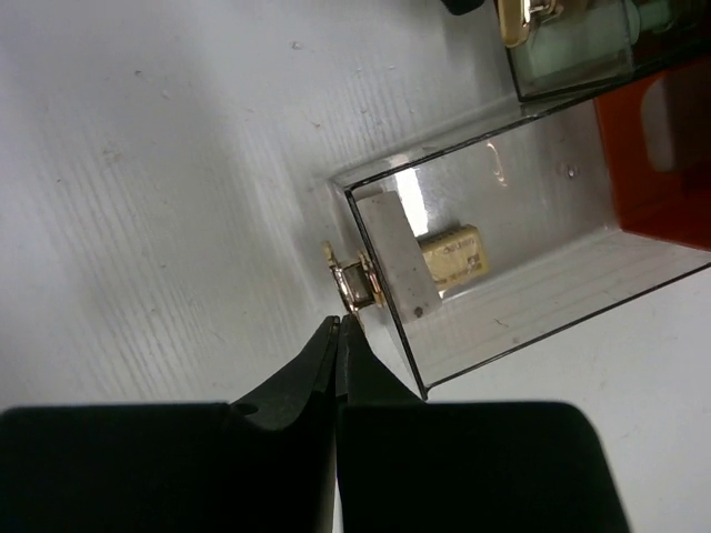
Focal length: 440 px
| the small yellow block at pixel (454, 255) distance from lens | 19 centimetres. |
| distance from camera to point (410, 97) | 19 centimetres. |
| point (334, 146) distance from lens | 19 centimetres. |
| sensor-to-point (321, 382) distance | 9 centimetres. |
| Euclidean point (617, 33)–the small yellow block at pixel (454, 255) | 11 centimetres. |
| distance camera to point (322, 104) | 19 centimetres. |
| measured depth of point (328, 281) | 21 centimetres. |
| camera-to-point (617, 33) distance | 17 centimetres. |
